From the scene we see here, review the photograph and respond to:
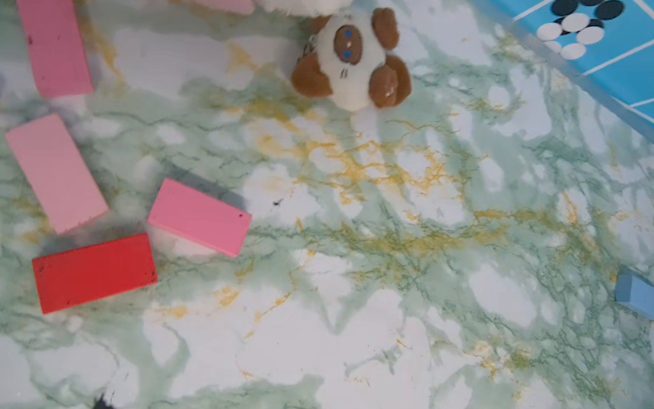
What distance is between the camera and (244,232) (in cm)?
26.9

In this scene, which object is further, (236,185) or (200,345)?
(236,185)

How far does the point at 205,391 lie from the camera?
256 mm

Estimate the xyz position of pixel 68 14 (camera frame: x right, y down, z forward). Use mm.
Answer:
(-157, -107, 233)

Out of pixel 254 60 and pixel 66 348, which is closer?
pixel 66 348

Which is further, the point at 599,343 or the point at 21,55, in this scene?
the point at 599,343

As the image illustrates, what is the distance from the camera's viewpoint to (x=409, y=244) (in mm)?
347

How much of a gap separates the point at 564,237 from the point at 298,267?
0.296 metres

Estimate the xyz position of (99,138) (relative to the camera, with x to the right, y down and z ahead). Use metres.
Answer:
(-0.145, -0.039, 0.247)

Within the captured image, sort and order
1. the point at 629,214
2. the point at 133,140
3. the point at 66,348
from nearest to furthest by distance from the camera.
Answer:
the point at 66,348
the point at 133,140
the point at 629,214

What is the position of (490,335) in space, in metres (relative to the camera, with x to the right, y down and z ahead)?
(0.146, 0.111, 0.372)

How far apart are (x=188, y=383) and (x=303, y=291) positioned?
0.319 feet

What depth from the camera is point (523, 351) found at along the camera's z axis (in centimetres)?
38.6

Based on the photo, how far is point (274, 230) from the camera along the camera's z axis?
0.293 meters

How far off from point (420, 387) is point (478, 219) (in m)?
0.152

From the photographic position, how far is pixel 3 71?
227 mm

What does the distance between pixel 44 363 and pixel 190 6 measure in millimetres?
237

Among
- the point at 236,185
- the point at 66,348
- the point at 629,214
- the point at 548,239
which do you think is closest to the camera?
the point at 66,348

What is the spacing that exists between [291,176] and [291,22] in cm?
11.6

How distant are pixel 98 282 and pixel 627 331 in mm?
519

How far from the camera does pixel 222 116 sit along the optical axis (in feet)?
0.936

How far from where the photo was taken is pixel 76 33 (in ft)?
0.772

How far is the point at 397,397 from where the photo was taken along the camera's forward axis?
322 mm
